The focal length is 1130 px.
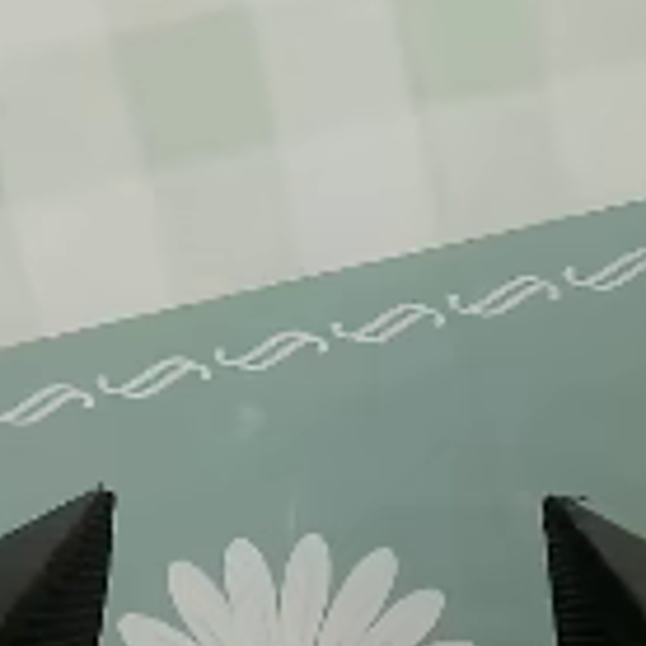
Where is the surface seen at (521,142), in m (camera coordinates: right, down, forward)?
(0.057, -0.052, 0.325)

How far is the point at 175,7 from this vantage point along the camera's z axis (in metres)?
0.317

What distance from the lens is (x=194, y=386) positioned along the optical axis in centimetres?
32.9

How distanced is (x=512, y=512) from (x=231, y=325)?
3.98 inches

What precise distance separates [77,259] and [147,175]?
0.103 ft

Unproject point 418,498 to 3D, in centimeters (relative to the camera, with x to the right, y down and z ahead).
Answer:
(2.9, 5.3, 33.4)

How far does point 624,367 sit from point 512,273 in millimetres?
44

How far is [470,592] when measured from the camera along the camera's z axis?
0.338 meters

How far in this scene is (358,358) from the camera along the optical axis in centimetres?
33.0

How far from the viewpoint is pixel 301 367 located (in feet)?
1.081

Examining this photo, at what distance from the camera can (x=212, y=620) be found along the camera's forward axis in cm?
33.6

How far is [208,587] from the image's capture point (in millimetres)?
335

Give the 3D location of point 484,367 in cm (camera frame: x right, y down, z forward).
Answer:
(4.8, 1.3, 33.1)

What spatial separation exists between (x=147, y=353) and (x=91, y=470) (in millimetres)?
39

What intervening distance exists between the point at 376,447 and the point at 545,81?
0.116 metres

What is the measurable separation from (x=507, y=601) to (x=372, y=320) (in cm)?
9.6

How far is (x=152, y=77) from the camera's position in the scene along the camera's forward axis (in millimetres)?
319

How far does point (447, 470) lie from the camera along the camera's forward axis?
0.334 meters
